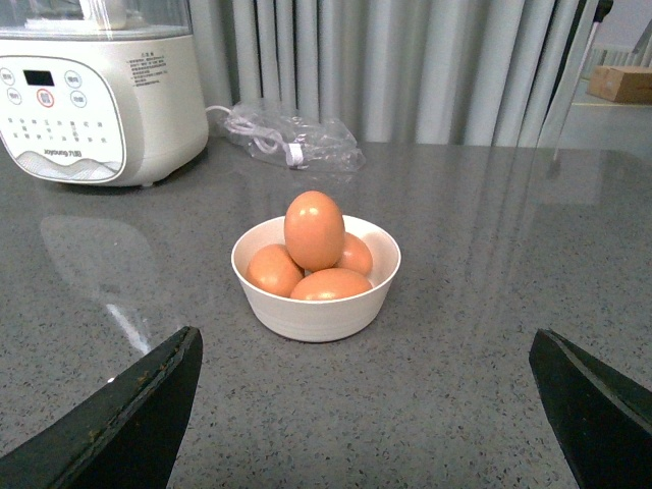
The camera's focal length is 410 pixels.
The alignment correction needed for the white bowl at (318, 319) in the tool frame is 1.4 cm left and 9.3 cm down.
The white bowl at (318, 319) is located 15.3 cm from the end effector's fingertips.
